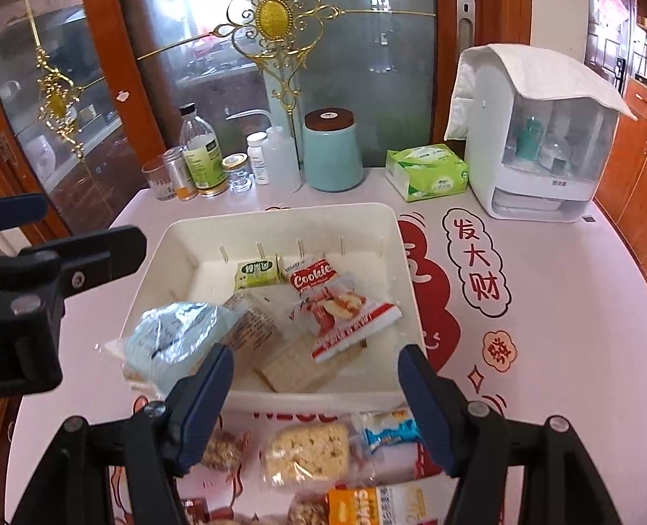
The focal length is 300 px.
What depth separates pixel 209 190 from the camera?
579mm

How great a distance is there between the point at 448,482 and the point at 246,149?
2.191 feet

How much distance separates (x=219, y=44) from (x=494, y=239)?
0.610 meters

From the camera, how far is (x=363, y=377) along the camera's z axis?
313mm

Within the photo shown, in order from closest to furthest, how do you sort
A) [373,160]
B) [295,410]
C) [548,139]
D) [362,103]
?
[295,410] < [548,139] < [362,103] < [373,160]

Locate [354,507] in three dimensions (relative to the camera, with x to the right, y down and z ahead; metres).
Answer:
(0.029, 0.211, 0.196)

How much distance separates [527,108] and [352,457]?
1.610 feet

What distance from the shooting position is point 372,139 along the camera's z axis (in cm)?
60.1

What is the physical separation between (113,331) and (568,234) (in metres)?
0.811

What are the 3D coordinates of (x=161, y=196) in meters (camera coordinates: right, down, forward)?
(-0.370, -0.153, 0.611)

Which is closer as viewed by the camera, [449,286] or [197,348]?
[197,348]

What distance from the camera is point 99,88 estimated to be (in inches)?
19.61

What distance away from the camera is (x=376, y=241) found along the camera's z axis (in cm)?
41.8

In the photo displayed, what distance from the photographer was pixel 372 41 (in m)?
0.442

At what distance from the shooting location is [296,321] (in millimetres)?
334

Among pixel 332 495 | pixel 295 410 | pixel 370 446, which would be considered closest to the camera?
pixel 332 495

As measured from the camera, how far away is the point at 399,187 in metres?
0.522

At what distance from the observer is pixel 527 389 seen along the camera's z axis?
27.5 cm

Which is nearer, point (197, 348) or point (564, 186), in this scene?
point (197, 348)

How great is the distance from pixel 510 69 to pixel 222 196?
1.845 ft

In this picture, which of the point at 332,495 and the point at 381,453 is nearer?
the point at 332,495

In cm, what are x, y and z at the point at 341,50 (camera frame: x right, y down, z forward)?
(3.6, -39.4, 46.0)

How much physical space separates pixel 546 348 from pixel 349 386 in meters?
0.264
